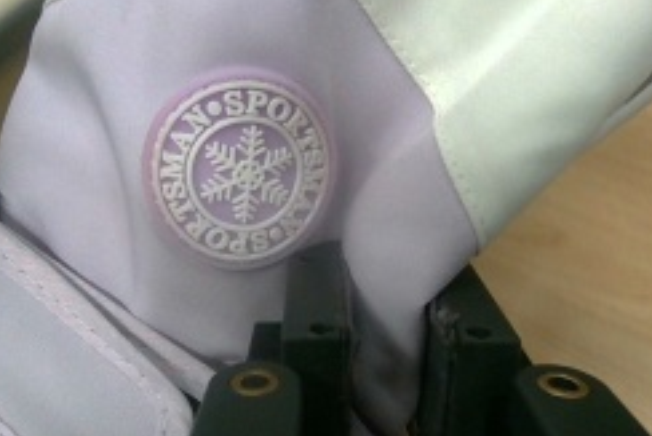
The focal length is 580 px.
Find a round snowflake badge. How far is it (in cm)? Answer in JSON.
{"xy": [241, 172], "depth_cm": 8.4}
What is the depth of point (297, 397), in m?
0.066
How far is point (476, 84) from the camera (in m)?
0.083
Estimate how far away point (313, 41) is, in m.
0.083
